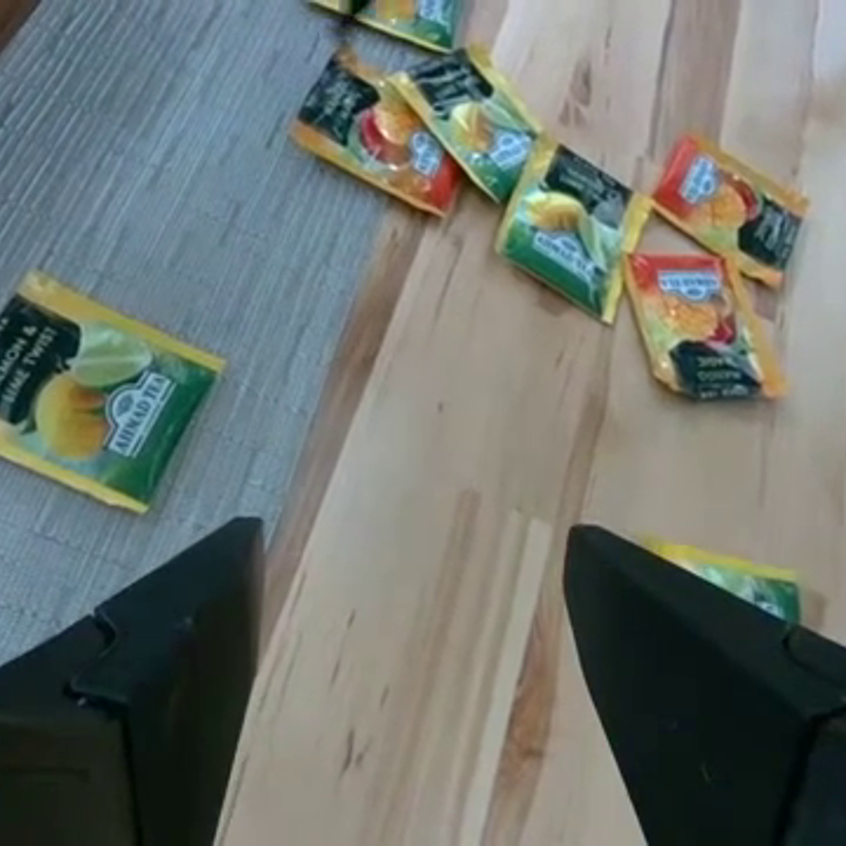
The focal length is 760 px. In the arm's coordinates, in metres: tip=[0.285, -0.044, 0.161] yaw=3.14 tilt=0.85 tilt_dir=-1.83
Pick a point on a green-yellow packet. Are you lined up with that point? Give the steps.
Green-yellow packet: at (574, 219)
Spot straight below the gripper: (259, 699)
Error right in the picture: about 0.129 m
Error up in the picture: about 0.210 m
Picture right, in the arm's axes = (cos(yaw), sin(yaw)) = (cos(3.14), sin(3.14)) = (-1.000, 0.002)
Picture up, in the arm's axes = (-sin(yaw), cos(yaw)) = (-0.002, -1.000)
Move = error right * picture right + error up * picture up = 0.129 * (-1.000, 0.002) + 0.210 * (-0.002, -1.000) = (-0.129, -0.210) m
Goal = tip + move = (0.285, -0.044) + (-0.129, -0.210) = (0.156, -0.254) m
Length of the move = sqrt((-0.129)^2 + (-0.210)^2) = 0.246 m
Lined up (within 0.02 m)? 0.246 >= 0.02, so no
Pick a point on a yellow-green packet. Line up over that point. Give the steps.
Yellow-green packet: at (78, 391)
Spot straight below the gripper: (259, 699)
Error right in the picture: about -0.070 m
Error up in the picture: about 0.097 m
Picture right, in the arm's axes = (cos(yaw), sin(yaw)) = (cos(3.14), sin(3.14)) = (-1.000, 0.002)
Picture up, in the arm's axes = (-sin(yaw), cos(yaw)) = (-0.002, -1.000)
Move = error right * picture right + error up * picture up = -0.070 * (-1.000, 0.002) + 0.097 * (-0.002, -1.000) = (0.070, -0.097) m
Goal = tip + move = (0.285, -0.044) + (0.070, -0.097) = (0.355, -0.141) m
Length of the move = sqrt(0.070^2 + (-0.097)^2) = 0.120 m
Lined up before the move (within 0.02 m)? 0.120 >= 0.02, so no
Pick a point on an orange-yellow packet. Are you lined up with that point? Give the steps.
Orange-yellow packet: at (715, 363)
Spot straight below the gripper: (259, 699)
Error right in the picture: about 0.194 m
Error up in the picture: about 0.147 m
Picture right, in the arm's axes = (cos(yaw), sin(yaw)) = (cos(3.14), sin(3.14)) = (-1.000, 0.002)
Picture up, in the arm's axes = (-sin(yaw), cos(yaw)) = (-0.002, -1.000)
Move = error right * picture right + error up * picture up = 0.194 * (-1.000, 0.002) + 0.147 * (-0.002, -1.000) = (-0.194, -0.147) m
Goal = tip + move = (0.285, -0.044) + (-0.194, -0.147) = (0.091, -0.191) m
Length of the move = sqrt((-0.194)^2 + (-0.147)^2) = 0.243 m
Lined up (within 0.02 m)? 0.243 >= 0.02, so no
